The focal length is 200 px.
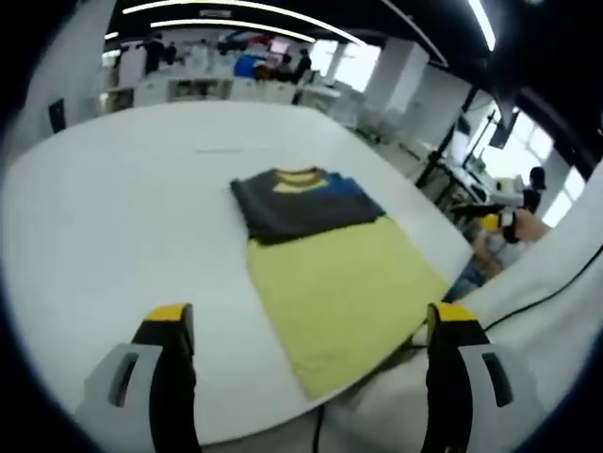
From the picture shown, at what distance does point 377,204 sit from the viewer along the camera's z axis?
493 millimetres

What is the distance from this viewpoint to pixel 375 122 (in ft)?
10.339

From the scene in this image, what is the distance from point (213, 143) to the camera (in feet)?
1.634

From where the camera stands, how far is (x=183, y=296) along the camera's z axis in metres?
0.210

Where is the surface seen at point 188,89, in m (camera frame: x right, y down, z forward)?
(-2.589, -2.832, 3.019)

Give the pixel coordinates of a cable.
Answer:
(536, 303)

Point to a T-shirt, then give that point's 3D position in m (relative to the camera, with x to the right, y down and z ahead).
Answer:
(325, 255), at (0.027, 0.057, 0.335)

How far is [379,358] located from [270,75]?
8.845 ft

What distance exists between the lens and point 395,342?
24.7 cm

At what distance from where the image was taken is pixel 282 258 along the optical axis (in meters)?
0.305

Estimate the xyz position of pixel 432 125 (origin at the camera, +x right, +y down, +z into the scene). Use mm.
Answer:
(2838, -2184, 3583)

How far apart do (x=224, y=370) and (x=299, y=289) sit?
6.10 inches

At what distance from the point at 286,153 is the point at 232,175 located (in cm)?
20.8

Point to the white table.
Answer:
(122, 208)

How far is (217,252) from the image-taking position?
27.6cm

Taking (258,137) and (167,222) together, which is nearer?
(167,222)

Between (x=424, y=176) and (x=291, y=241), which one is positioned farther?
(x=424, y=176)

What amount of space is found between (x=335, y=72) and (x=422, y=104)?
10.416ft

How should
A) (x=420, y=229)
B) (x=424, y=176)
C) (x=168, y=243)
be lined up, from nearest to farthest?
(x=168, y=243)
(x=420, y=229)
(x=424, y=176)

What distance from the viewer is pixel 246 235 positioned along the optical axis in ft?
1.036
